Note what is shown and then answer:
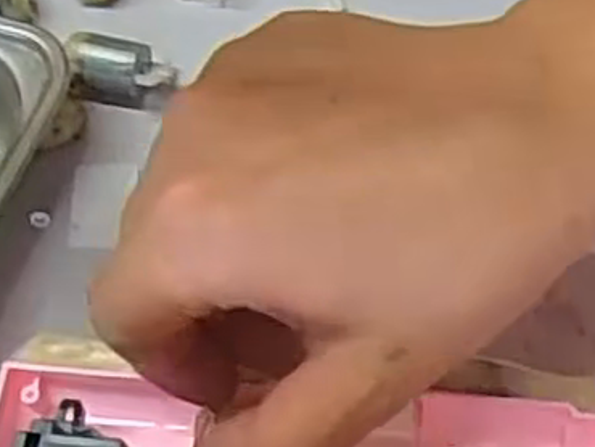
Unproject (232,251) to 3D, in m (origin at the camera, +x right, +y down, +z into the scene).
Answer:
(-0.012, 0.005, 0.209)

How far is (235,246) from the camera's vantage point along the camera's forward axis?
0.208 meters

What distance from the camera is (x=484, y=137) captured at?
0.211 meters

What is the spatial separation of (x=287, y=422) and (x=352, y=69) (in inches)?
3.00

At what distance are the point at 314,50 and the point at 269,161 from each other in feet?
0.116

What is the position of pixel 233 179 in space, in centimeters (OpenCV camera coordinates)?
(-1.2, -0.9, 20.9)

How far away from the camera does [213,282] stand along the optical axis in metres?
0.212

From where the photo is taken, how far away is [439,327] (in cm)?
21.7

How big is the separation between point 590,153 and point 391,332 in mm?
54

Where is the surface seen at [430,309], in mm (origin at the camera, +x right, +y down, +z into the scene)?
(26, 17, 214)

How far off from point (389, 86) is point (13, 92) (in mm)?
161

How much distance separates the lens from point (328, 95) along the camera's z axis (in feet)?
0.722

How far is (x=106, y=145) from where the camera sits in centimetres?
36.5

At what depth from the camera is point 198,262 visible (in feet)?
0.691

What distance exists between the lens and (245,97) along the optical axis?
222 mm

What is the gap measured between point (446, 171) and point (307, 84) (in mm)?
36

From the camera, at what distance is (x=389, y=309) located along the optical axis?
21.4cm
